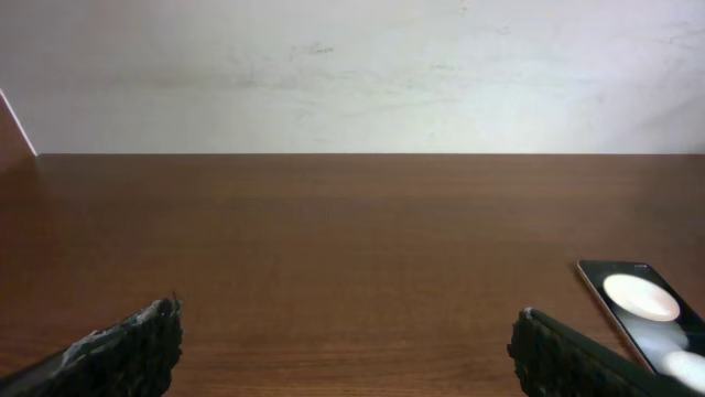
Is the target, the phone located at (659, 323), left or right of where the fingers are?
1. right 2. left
1
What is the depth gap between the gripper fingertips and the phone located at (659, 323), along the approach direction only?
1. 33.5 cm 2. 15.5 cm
2
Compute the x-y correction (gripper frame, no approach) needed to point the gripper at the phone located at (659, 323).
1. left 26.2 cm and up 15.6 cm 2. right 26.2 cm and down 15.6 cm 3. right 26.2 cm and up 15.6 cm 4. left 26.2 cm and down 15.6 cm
2
